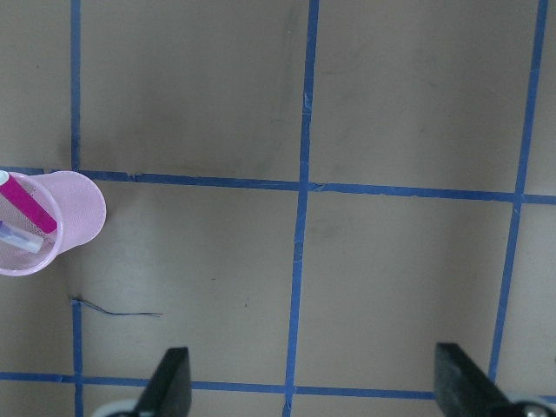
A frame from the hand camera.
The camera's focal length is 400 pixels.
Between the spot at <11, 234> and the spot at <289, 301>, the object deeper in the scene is the spot at <289, 301>.
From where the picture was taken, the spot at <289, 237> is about forty-five centimetres away.
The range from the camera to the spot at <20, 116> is forty-three centimetres.
